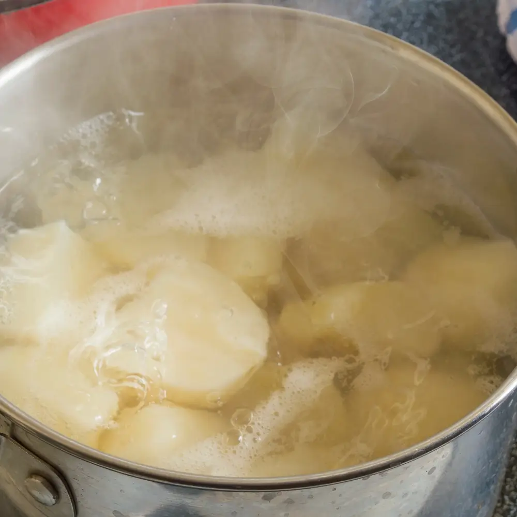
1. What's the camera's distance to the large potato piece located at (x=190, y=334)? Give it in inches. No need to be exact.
The large potato piece located at (x=190, y=334) is at a depth of 14 inches.
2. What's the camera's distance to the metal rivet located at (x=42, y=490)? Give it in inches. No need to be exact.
The metal rivet located at (x=42, y=490) is at a depth of 11 inches.
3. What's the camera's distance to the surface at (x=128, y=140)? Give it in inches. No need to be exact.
The surface at (x=128, y=140) is at a depth of 18 inches.
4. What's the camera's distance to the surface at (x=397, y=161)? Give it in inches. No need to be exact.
The surface at (x=397, y=161) is at a depth of 18 inches.
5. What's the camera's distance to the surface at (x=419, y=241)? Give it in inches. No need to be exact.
The surface at (x=419, y=241) is at a depth of 16 inches.
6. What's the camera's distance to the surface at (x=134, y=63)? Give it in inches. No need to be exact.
The surface at (x=134, y=63) is at a depth of 17 inches.
